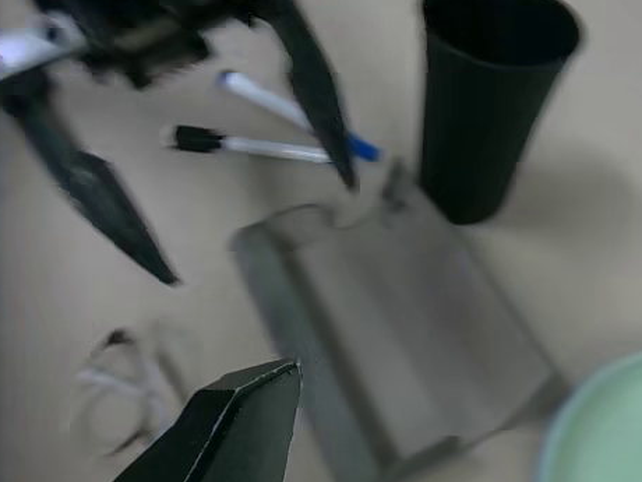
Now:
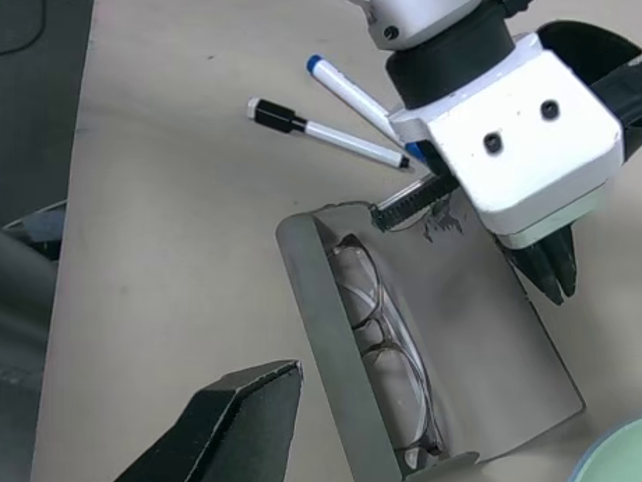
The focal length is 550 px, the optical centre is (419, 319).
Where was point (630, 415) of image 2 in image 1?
[607, 365]
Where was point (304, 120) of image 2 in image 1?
[226, 137]
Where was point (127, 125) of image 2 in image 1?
[44, 182]
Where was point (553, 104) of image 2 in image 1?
moved
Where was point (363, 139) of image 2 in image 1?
[288, 143]
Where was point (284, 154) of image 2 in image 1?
[208, 177]
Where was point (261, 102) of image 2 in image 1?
[179, 128]
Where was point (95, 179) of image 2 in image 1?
[21, 243]
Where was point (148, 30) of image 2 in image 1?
hidden
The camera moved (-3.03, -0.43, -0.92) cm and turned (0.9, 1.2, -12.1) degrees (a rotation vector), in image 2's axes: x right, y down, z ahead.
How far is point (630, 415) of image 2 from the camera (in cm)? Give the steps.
In image 1: (607, 365)
Lens distortion: small
With the camera's turn undone = (607, 365) rotated by (-0.9, -1.2, 12.1) degrees = (580, 410)
Parallax in x = 580 - 630 = -50 px
Pixels from centre = 580 - 419 = 161 px
Depth = (focal length * move right - pixels from centre * move ahead) / parallax = (550 * (-3.03) - 161 * (-0.92)) / (-50) = (-1666.5 - (-148.12)) / (-50) = -1518.38 / (-50) = 30.4 cm
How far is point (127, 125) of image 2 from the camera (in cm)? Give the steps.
In image 1: (44, 182)
Lens distortion: small
With the camera's turn undone = (44, 182) rotated by (-0.9, -1.2, 12.1) degrees = (66, 112)
Parallax in x = 66 - 127 = -61 px
Pixels from centre = 66 - 419 = -353 px
Depth = (focal length * move right - pixels from centre * move ahead) / parallax = (550 * (-3.03) - (-353) * (-0.92)) / (-61) = (-1666.5 - 324.76) / (-61) = -1991.26 / (-61) = 32.6 cm
